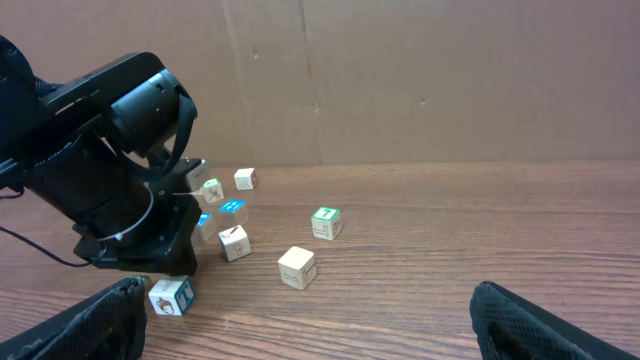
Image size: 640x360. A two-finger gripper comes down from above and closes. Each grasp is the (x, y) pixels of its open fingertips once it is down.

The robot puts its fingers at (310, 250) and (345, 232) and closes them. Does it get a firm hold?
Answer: No

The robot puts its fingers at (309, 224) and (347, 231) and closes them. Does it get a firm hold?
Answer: Yes

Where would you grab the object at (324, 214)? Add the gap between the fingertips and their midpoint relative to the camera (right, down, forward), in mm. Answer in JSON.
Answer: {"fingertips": [[309, 218], [347, 240]], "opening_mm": 76, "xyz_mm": [14, 67, 435]}

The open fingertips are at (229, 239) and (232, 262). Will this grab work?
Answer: Yes

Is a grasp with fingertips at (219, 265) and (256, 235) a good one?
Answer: Yes

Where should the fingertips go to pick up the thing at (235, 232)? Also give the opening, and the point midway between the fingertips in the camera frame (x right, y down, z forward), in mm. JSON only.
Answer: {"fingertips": [[216, 256], [255, 241]], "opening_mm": 53, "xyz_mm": [-105, 91, 421]}

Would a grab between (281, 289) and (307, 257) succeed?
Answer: Yes

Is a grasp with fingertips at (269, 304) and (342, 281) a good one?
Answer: No

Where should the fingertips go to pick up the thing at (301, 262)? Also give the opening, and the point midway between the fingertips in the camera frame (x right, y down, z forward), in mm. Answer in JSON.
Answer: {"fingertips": [[268, 267], [333, 280]], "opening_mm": 80, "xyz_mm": [-20, 107, 363]}

